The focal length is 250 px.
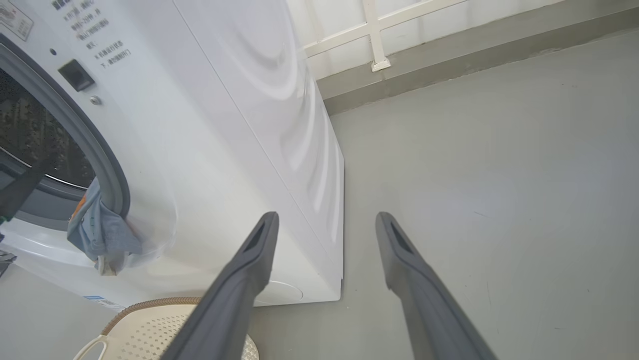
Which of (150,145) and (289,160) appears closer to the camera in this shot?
(150,145)

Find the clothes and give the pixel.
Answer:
[100,230]

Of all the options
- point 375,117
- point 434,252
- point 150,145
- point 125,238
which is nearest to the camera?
point 150,145

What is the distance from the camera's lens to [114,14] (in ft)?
0.461

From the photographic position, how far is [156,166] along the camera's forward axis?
23.0 cm

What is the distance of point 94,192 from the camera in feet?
0.957

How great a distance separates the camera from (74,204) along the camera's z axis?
1.145 feet

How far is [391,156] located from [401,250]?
0.584 metres

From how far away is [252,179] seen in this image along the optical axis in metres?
0.233

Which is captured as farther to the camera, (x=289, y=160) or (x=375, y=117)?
(x=375, y=117)

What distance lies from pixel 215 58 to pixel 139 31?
6.7 centimetres

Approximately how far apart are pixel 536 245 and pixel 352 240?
0.992 feet

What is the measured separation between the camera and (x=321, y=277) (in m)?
0.353

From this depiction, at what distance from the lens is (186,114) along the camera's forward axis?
0.604 feet

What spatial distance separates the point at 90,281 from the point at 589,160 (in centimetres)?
93.3

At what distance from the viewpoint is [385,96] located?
842mm

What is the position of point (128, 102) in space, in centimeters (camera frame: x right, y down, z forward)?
(-14.2, -5.6, 17.9)

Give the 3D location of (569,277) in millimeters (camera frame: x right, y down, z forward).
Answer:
(352, 140, 329)
